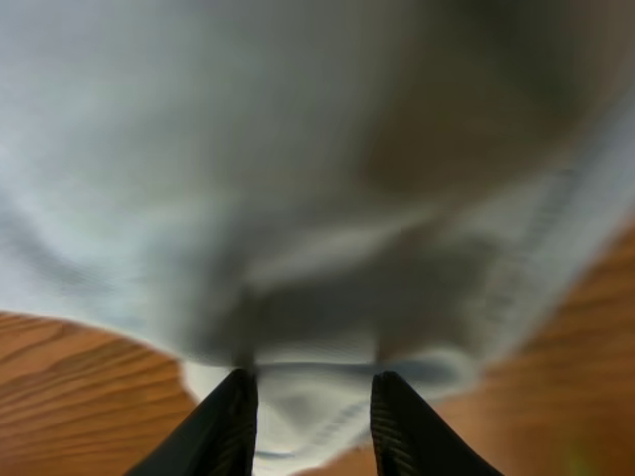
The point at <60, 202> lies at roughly 0.121 meters from the camera.
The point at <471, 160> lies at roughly 0.094 meters from the camera.
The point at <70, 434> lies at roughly 0.209 meters from the camera.
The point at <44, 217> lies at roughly 0.125 meters from the camera.
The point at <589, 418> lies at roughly 0.137 meters from the camera.
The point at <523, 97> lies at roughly 0.085 meters from the camera.
